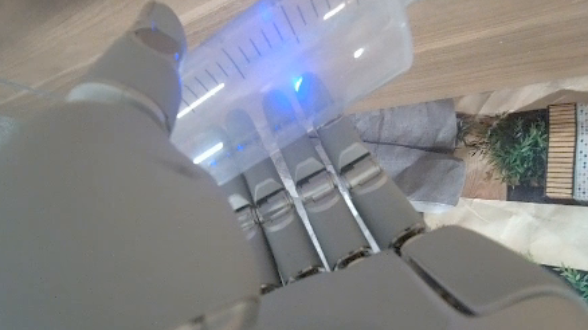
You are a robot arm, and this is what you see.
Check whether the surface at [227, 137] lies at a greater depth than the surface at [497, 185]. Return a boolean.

false

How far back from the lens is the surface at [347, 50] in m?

0.108 m

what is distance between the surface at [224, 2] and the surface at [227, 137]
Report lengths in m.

0.209 m

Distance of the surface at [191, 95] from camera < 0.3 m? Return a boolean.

true

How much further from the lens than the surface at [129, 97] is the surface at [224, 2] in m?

0.215 m

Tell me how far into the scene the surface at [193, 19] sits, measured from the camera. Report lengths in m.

0.312 m

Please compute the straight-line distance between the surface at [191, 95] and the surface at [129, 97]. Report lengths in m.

0.047 m

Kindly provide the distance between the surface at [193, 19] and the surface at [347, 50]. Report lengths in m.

0.252 m

